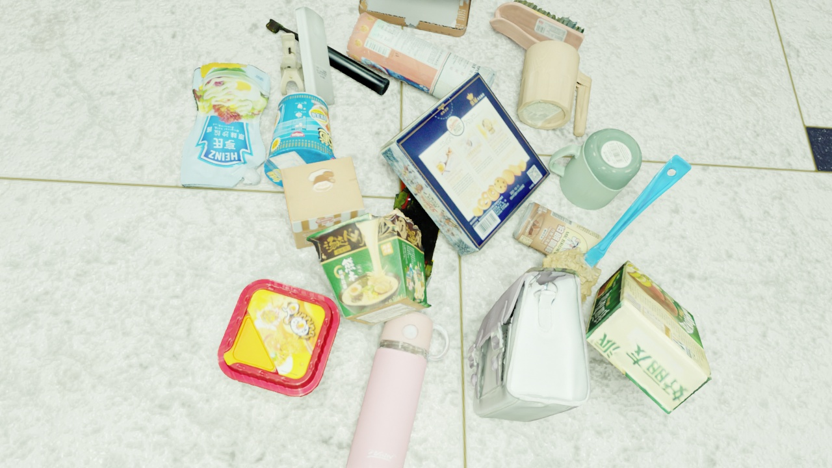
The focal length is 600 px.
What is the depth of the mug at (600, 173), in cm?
83.9
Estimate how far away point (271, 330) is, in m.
0.635
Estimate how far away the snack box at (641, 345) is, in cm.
70.2
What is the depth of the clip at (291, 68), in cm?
85.0
